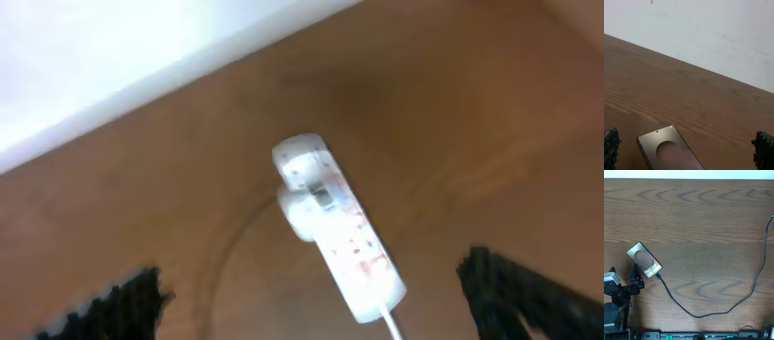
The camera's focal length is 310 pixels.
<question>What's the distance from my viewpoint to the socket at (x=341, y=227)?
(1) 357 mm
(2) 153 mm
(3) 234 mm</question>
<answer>(1)</answer>
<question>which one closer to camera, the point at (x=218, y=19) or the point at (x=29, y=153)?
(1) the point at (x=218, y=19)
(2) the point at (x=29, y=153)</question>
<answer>(1)</answer>
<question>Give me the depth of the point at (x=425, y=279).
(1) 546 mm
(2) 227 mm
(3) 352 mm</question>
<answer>(3)</answer>
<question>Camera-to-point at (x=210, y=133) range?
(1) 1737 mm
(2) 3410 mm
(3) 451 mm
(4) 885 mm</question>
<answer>(3)</answer>
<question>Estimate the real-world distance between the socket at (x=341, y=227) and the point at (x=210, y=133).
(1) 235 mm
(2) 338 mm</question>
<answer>(1)</answer>
